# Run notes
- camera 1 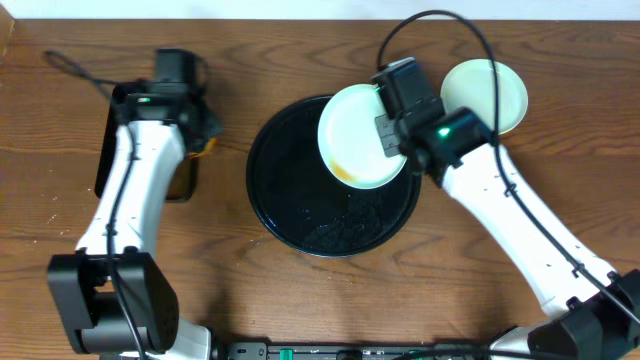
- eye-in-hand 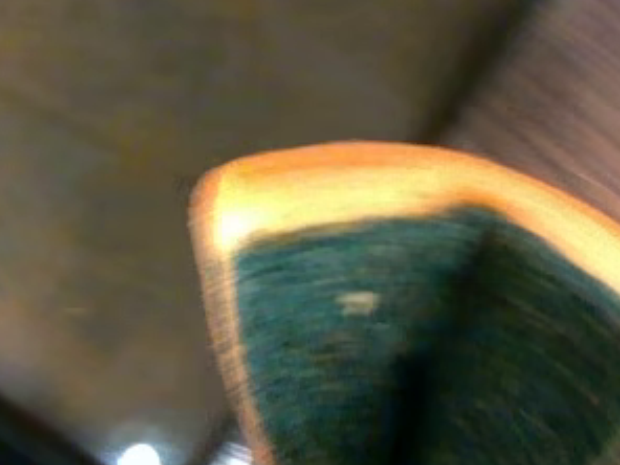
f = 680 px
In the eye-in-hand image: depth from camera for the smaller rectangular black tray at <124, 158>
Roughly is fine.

Estimated at 9 inches.

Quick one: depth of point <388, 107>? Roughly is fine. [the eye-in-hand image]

It's about 9 inches away.

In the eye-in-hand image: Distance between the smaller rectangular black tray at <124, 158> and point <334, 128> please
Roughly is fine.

I get 3 inches.

